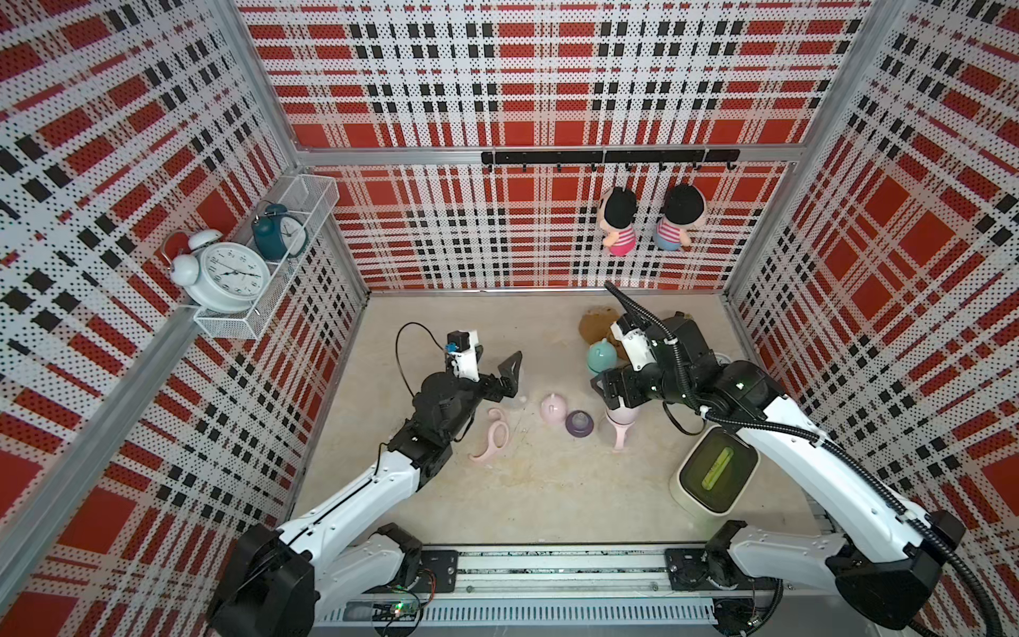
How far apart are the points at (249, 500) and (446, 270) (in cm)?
76.1
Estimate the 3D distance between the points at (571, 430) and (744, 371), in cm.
51.8
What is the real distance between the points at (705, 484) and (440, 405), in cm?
57.8
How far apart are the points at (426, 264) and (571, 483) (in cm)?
77.1
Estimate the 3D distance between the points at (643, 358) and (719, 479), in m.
0.384
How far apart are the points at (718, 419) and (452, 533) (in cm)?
60.9
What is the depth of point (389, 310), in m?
1.233
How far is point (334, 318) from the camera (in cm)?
112.5
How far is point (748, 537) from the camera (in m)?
0.628
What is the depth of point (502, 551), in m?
0.786
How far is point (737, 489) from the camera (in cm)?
78.6
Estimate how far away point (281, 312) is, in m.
0.882
